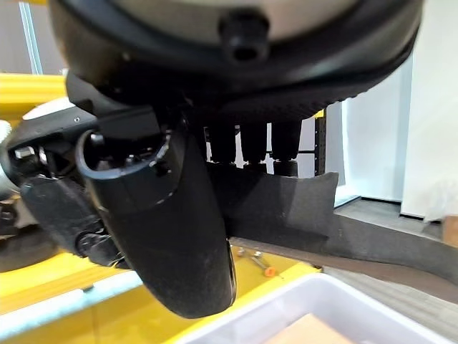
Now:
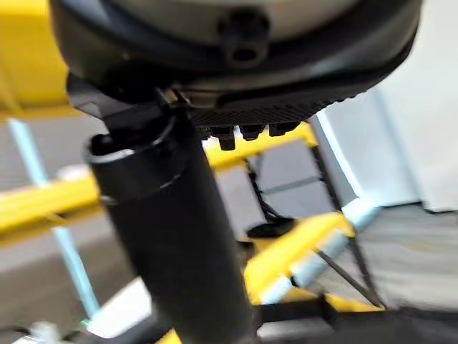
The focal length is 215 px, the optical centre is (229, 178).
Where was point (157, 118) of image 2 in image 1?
on the gripper
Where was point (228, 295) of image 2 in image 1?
on the gripper
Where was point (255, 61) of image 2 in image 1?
on the gripper
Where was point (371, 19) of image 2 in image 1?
on the gripper
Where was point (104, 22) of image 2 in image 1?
on the gripper
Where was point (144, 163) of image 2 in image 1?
on the gripper
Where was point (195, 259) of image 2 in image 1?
on the gripper
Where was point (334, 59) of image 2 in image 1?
on the gripper
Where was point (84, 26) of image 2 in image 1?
on the gripper
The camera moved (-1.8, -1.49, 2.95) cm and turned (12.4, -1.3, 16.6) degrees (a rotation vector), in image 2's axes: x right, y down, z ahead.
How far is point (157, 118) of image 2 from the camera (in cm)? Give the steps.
Match in image 1: it moves with the camera, so can't triangulate
Depth by eye: about 5.9 cm
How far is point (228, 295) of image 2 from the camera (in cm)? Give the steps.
Match in image 1: it moves with the camera, so can't triangulate
Depth by eye: about 7.7 cm
